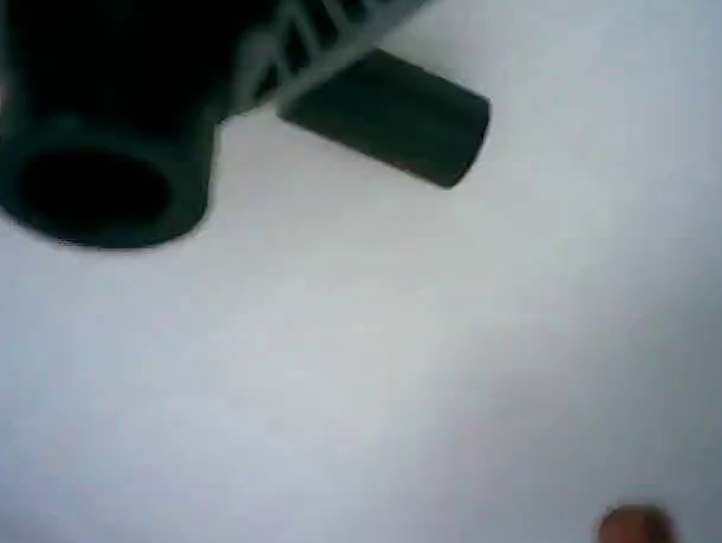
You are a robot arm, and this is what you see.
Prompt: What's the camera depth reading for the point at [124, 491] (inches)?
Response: 7.9 inches

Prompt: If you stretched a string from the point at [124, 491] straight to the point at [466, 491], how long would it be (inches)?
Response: 5.0 inches

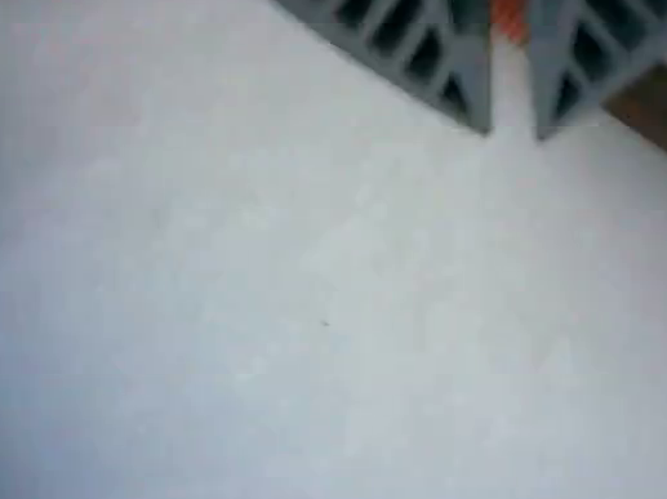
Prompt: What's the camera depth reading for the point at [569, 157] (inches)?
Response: 7.5 inches

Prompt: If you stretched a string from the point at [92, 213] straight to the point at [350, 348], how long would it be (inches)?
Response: 3.6 inches

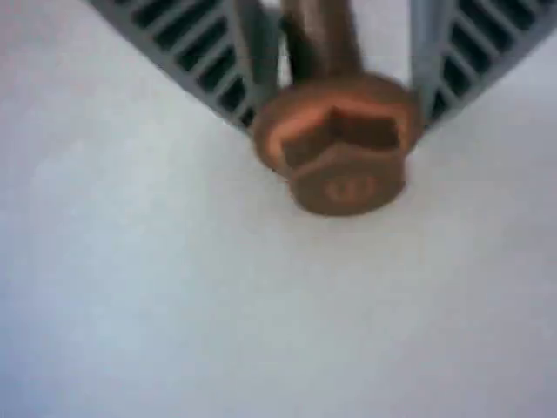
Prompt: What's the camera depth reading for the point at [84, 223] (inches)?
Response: 5.0 inches

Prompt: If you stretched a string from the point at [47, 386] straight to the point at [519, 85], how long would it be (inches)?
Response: 7.7 inches

